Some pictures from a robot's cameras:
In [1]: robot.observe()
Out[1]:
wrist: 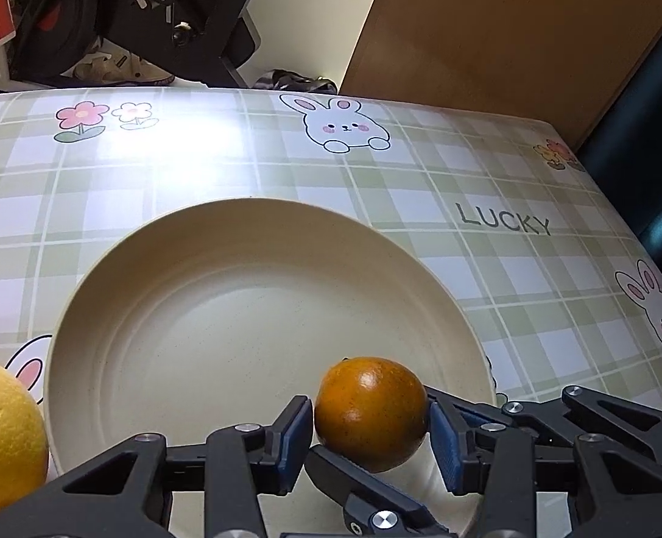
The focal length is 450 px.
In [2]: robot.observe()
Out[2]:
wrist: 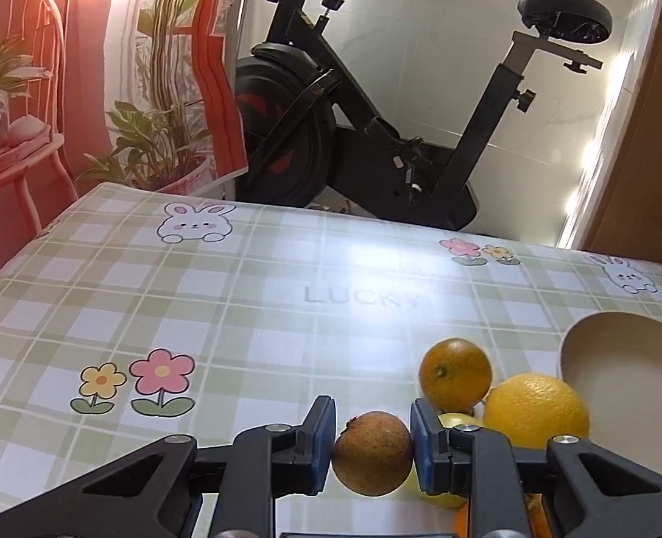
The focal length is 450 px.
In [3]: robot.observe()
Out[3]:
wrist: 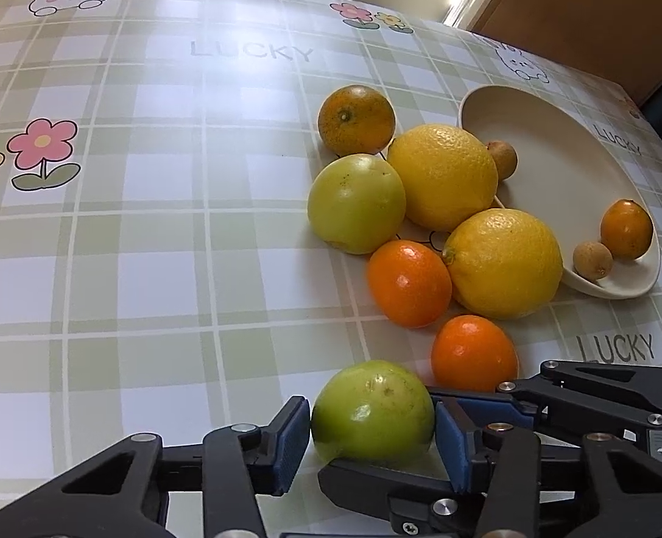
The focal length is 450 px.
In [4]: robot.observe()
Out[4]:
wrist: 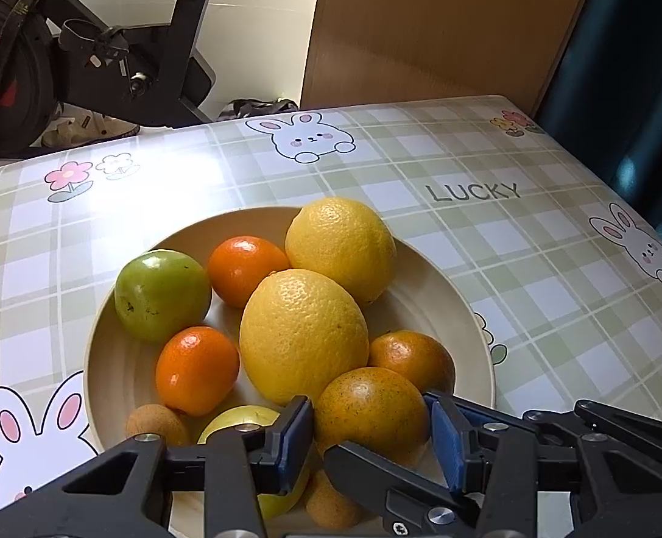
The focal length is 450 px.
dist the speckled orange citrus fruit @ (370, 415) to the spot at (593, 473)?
73 millimeters or so.
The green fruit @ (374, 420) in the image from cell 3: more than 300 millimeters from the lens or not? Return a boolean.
false
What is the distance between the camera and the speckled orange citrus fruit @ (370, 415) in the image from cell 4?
132 millimeters or so.
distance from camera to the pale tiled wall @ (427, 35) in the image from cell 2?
About 1149 millimeters from the camera.
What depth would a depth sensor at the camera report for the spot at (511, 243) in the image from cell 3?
Somewhere near 185 millimeters.
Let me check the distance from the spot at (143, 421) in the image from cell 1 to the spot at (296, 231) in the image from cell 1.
Roughly 118 millimeters.
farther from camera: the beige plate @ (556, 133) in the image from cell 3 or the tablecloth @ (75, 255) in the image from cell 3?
The farther one is the beige plate.
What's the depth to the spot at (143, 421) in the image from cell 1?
I'd estimate 166 millimeters.
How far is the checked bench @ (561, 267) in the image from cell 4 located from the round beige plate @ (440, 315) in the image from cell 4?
It's about 128 millimeters.
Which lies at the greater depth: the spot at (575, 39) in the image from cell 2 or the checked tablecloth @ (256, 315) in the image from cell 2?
That's the spot at (575, 39) in the image from cell 2.
